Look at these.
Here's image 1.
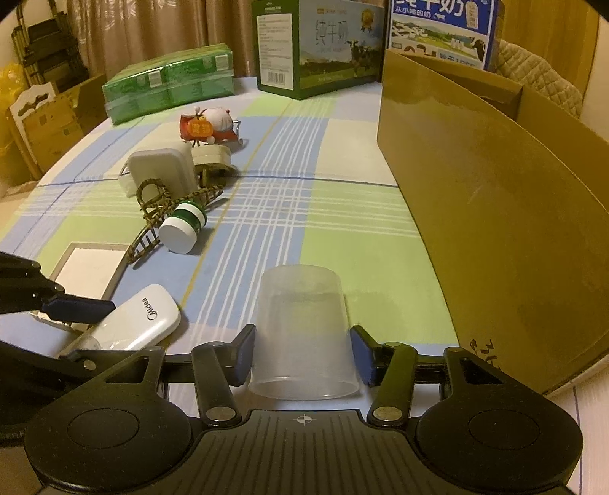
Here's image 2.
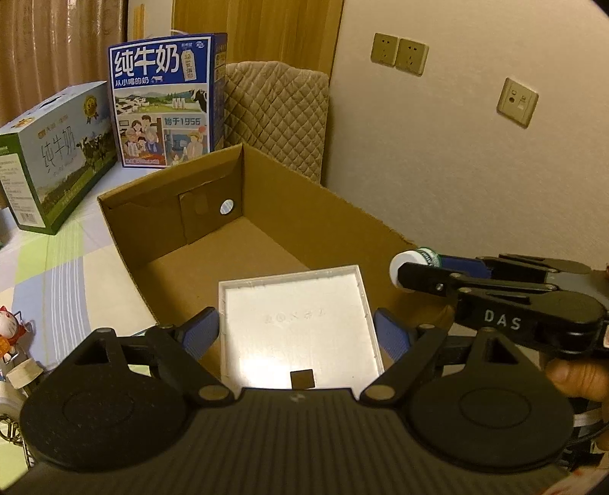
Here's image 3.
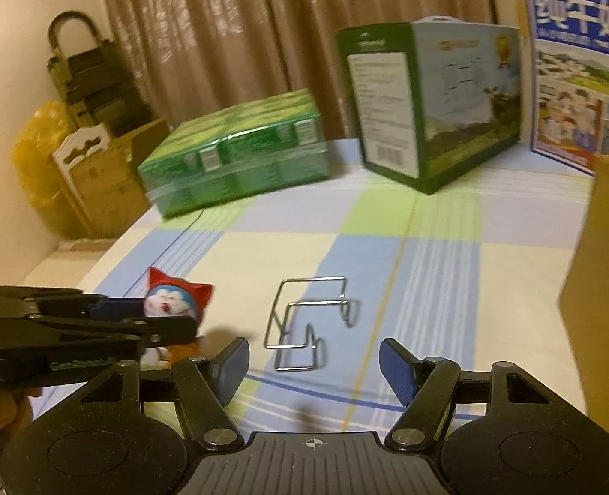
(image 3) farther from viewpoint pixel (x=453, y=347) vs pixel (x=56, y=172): Pixel (x=56, y=172).
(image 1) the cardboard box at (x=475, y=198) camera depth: 137 mm.
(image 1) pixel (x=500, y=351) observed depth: 115 mm.
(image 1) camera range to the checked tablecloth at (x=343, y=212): 251 mm.
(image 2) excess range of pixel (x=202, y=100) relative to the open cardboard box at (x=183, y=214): 94 mm.
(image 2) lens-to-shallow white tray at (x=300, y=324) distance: 152 mm.
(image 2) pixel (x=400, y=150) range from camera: 733 mm.
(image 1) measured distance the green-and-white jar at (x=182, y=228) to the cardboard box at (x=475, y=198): 198 mm.
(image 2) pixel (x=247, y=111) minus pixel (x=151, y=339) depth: 556 mm.
